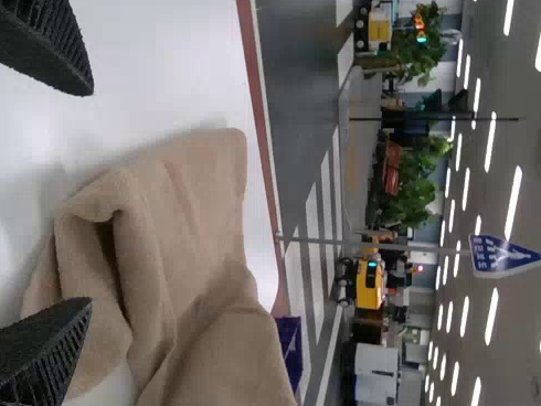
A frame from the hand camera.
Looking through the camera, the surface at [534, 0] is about 6.11 m away.
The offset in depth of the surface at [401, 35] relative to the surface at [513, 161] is 1.95 m.
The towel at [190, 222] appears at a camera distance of 0.41 m.
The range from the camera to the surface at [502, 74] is 7.84 m.
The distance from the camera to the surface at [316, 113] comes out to 5.14 m.
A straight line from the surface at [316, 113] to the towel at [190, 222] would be 4.89 m long.
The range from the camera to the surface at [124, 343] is 0.32 m.
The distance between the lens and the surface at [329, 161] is 6.11 m.
